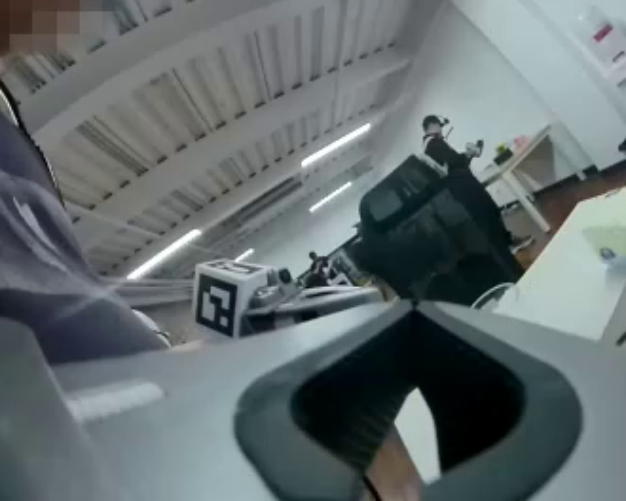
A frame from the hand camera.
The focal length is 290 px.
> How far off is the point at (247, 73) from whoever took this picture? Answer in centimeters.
Approx. 247 cm
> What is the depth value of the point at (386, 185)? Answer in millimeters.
Approx. 1032 mm
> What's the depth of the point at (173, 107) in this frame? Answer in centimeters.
Approx. 241 cm
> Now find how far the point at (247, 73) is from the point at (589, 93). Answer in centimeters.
Approx. 310 cm
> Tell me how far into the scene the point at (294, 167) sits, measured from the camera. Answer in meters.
Approx. 4.41 m
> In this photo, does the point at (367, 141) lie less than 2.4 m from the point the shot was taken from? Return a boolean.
False
